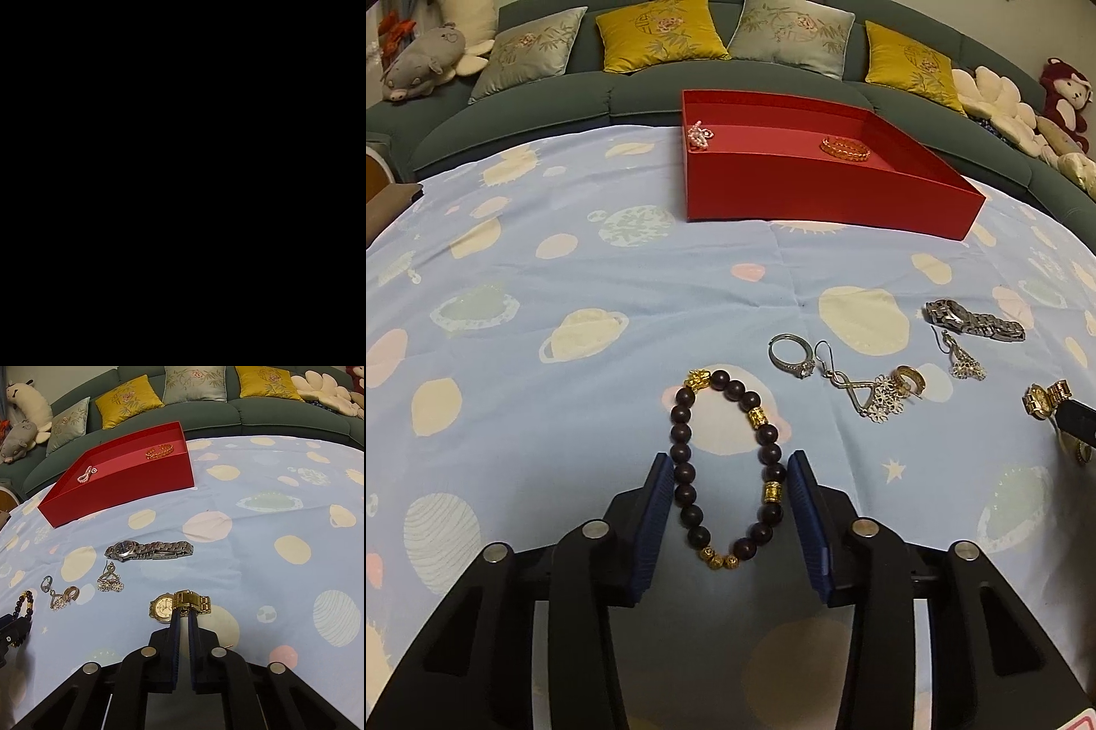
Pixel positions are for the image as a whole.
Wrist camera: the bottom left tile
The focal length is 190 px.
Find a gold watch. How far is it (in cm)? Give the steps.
Location: (181, 605)
Edges: (172, 603), (210, 602)
Apparent span = √((210 - 172)² + (603 - 602)²) = 38 px
Real span ≈ 2.8 cm
Distance from the camera = focal length × real span / apparent span = 190 × 2.8 / 38 = 14.0 cm
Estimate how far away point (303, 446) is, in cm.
27.1
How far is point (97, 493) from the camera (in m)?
0.224
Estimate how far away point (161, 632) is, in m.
0.099
